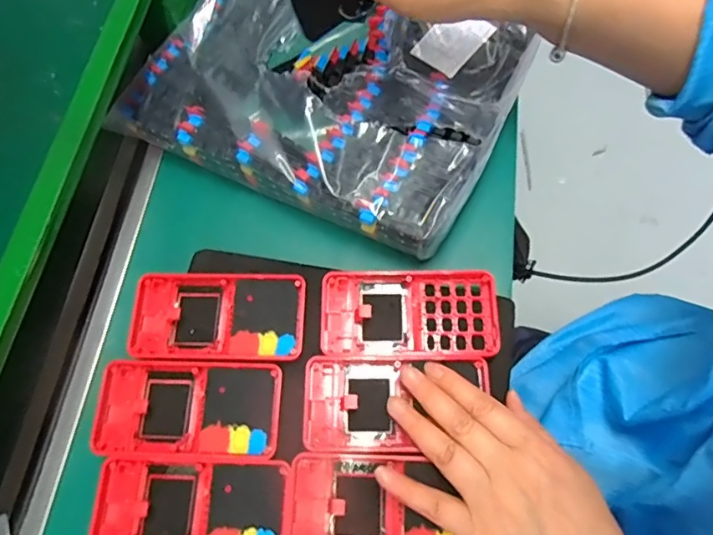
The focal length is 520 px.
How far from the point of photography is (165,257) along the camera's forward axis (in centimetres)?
43.6

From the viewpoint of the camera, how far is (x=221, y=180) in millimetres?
437

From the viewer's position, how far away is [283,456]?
34.2 cm

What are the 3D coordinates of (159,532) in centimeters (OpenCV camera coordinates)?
(-12.6, 16.9, 33.4)

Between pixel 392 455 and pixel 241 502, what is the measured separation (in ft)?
0.330

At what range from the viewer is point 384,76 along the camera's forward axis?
1.336ft

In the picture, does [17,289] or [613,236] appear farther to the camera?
[613,236]

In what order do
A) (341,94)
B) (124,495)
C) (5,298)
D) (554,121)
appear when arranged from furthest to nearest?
(554,121)
(341,94)
(124,495)
(5,298)

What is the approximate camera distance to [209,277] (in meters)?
0.385

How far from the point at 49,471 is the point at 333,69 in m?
0.376

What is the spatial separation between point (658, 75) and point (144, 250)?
0.418 m

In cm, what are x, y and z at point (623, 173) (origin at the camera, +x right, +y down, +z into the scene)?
(65.4, -23.0, 127.9)

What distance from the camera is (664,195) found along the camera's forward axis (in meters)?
1.270

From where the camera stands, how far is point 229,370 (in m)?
0.359

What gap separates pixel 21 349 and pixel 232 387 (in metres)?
0.195

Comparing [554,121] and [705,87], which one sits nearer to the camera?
[705,87]

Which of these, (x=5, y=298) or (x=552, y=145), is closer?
(x=5, y=298)

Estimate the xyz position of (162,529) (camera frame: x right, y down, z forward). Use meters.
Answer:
(-0.124, 0.168, 0.335)

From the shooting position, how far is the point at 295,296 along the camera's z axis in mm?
383

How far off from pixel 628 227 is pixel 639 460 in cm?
110.4

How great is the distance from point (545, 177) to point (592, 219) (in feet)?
0.529

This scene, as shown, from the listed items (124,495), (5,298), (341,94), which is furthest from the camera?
(341,94)

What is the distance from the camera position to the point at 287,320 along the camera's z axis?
376mm
